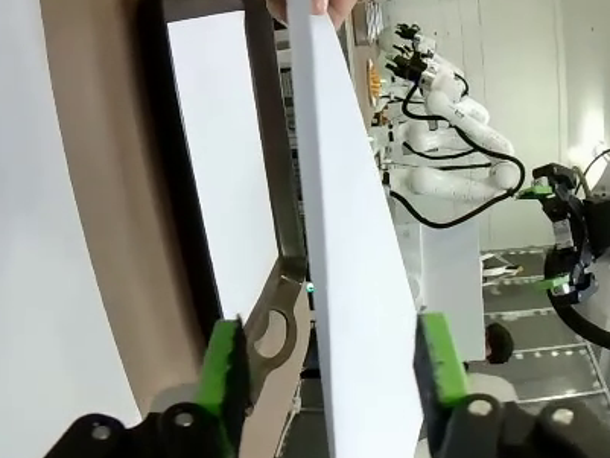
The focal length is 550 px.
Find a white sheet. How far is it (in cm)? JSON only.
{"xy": [209, 49], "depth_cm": 48.8}
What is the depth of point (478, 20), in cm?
481.2
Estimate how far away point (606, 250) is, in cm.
55.4
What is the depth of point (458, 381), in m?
0.106
